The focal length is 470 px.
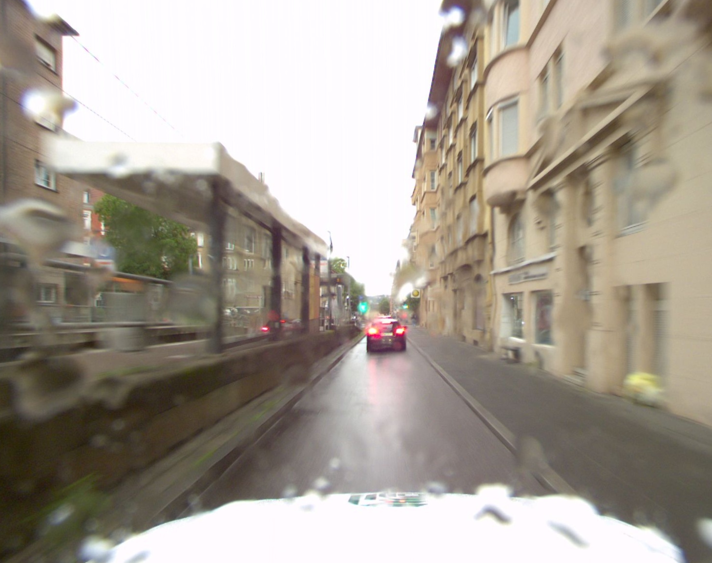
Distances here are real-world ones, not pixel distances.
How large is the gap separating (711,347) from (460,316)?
65.8 feet

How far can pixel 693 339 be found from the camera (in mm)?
6227

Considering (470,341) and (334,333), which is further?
(470,341)

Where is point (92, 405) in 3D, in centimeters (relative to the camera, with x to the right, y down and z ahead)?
(-187, 88, 344)

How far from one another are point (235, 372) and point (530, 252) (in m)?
10.0

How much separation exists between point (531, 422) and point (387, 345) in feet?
45.6

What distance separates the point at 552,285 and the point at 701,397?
19.5 feet

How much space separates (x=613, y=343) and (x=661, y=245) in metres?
2.21

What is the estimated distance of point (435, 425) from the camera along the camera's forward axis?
6514mm

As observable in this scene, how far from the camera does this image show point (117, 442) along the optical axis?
3857 mm

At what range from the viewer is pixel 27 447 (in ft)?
9.16

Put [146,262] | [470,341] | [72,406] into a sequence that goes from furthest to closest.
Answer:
[146,262]
[470,341]
[72,406]

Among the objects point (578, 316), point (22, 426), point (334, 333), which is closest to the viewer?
point (22, 426)

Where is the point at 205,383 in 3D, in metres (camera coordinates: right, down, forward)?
(-1.71, 1.16, 5.44)

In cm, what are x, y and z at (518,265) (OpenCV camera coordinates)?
(508, -47, 1451)

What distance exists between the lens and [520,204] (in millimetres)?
14722

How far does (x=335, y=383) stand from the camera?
1085cm

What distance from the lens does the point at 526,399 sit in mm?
7922

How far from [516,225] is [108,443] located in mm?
14259

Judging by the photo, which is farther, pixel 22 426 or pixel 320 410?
pixel 320 410

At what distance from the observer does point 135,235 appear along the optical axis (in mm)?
47848

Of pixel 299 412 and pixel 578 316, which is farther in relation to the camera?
pixel 578 316

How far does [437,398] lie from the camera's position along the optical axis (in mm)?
8691
